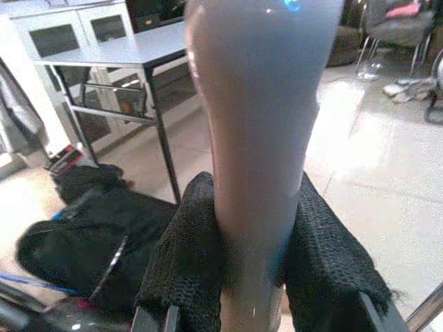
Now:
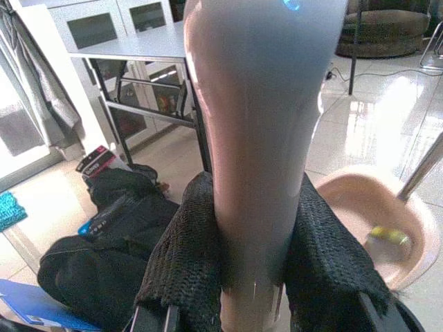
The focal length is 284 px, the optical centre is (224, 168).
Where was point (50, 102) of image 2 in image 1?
[11, 109]
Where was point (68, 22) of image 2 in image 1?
[30, 32]
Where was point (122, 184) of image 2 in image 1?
[90, 179]
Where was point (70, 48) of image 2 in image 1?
[33, 56]
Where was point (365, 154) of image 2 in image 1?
[308, 148]
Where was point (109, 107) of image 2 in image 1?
[74, 111]
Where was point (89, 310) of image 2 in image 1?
[67, 279]
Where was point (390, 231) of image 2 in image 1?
hidden
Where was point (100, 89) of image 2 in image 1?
[65, 94]
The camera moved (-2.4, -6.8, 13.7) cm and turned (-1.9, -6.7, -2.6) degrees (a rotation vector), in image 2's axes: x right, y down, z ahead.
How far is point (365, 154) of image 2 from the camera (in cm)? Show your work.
Match in image 1: (308, 148)
Lens distortion: small
Without the rotation = (308, 148) rotated by (1.9, 6.7, 2.6) degrees = (347, 142)
Parallax in x = 347 - 365 = -18 px
Pixels from centre = 347 - 224 = 123 px
Depth = (focal length × move right - pixels from centre × move ahead) / parallax = (284 × (-2.4) - 123 × 13.7) / (-18) = (-681.6 - 1685.1) / (-18) = -2366.7 / (-18) = 131.5 cm
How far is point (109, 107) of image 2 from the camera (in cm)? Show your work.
Match in image 1: (74, 111)
Lens distortion: small
Without the rotation = (74, 111) rotated by (1.9, 6.7, 2.6) degrees = (116, 99)
Parallax in y = 99 - 107 = -8 px, too small to triangulate
Estimated depth ≈ 119.9 cm
